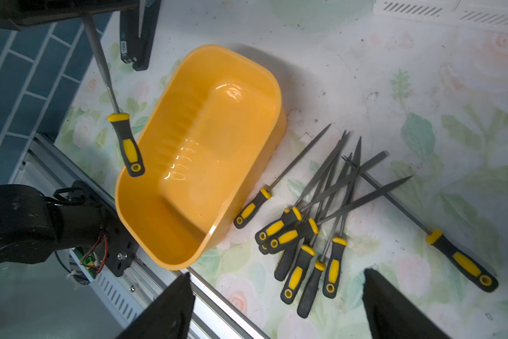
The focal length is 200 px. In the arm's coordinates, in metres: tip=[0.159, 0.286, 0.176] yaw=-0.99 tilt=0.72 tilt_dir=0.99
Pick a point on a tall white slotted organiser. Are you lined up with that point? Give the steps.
Tall white slotted organiser: pixel (503, 3)
Going straight down, the gripper lands at: (314, 235)
Error right in the image ≈ 0.195 m
Error up in the image ≈ 0.221 m
Image right, in the arm's axes = (cos(yaw), sin(yaw)) = (cos(-0.99), sin(-0.99)) = (0.549, -0.836)
Image up, in the arm's axes = (-sin(yaw), cos(yaw)) = (0.836, 0.549)
Move = error right × image right + error up × image up = 0.195 × (0.549, -0.836) + 0.221 × (0.836, 0.549) = (0.292, -0.042) m
Target = tip + move = (0.159, 0.286) + (0.292, -0.042) = (0.451, 0.244) m
Distance to move = √(0.292² + (-0.042)²) = 0.295 m
Lined up (within 0.02 m)? 0.295 ≥ 0.02, so no
